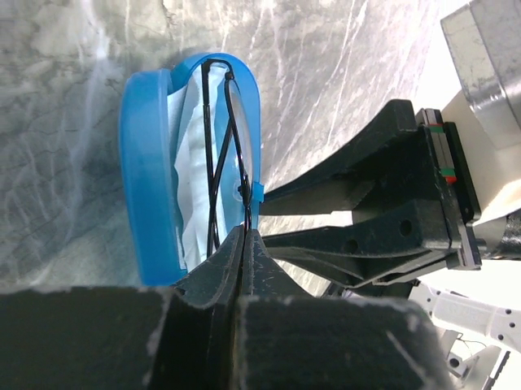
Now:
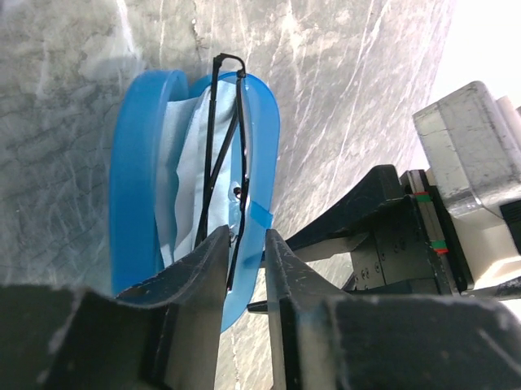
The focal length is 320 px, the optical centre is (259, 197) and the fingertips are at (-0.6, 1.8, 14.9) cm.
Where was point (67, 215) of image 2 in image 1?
[27, 203]
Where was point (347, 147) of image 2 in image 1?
[334, 136]
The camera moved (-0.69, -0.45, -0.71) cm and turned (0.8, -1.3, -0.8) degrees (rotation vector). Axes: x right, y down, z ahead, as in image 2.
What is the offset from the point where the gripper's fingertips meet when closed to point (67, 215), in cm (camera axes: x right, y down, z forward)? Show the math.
In image 1: (27, 203)
Lens distortion: small
With the camera's turn undone = (27, 203) rotated by (-0.8, 1.3, 0.8) degrees = (38, 204)
Parallax in x = 38 - 67 = -29 px
Pixels from centre = 38 - 259 = -221 px
Depth = (focal length * move right - pixels from centre * move ahead) / parallax = (320 * (-0.69) - (-221) * (-0.71)) / (-29) = (-220.8 - 156.91) / (-29) = -377.71 / (-29) = 13.0 cm
Right of the camera = (x - centre x) * depth / focal length = (67 - 259) * 13.0 / 320 = -7.8 cm
Down from the camera = (y - centre y) * depth / focal length = (215 - 197) * 13.0 / 320 = 0.7 cm
From the fingertips = (right, down, depth) - fingertips = (-7.8, 0.7, 13.0) - (-0.6, 1.8, 14.9) = (-7.2, -1.1, -1.9) cm
Between the fingers? no
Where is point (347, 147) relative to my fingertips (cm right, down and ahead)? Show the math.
In image 1: (334, 136)
Lens distortion: small
With the camera's turn undone = (334, 136) rotated by (-0.8, 1.3, 0.8) degrees = (342, 141)
Parallax in y = 141 - 147 = -6 px, too small to triangulate
Depth by eye ~ 35.4 cm
Right of the camera = (x - centre x) * depth / focal length = (347 - 259) * 35.4 / 320 = 9.7 cm
Down from the camera = (y - centre y) * depth / focal length = (147 - 197) * 35.4 / 320 = -5.5 cm
From the fingertips = (right, down, depth) - fingertips = (9.7, -5.5, 35.4) - (-0.6, 1.8, 14.9) = (10.3, -7.3, 20.5) cm
Between the fingers? no
